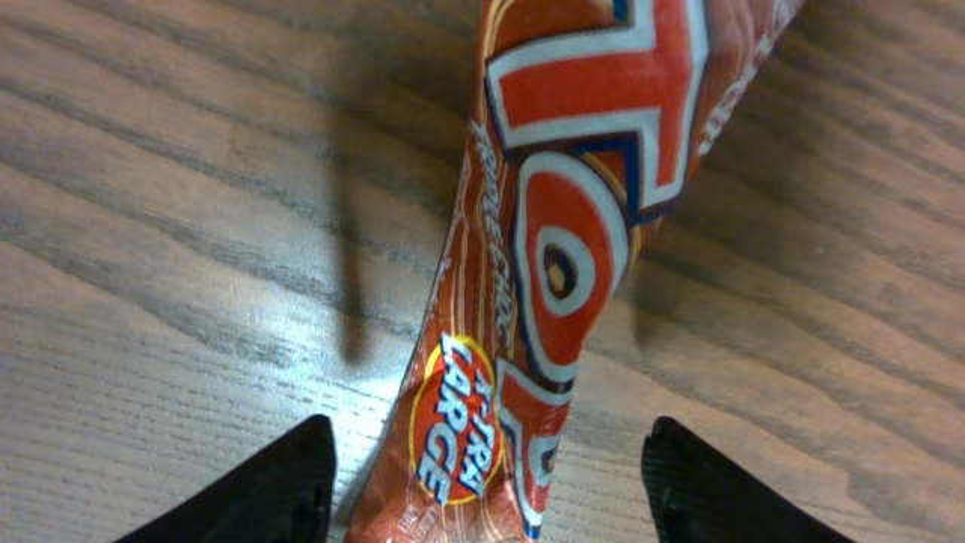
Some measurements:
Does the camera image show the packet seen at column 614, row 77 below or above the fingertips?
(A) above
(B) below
A
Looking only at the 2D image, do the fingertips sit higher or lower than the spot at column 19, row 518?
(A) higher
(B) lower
A
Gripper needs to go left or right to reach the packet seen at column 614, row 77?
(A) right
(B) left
A
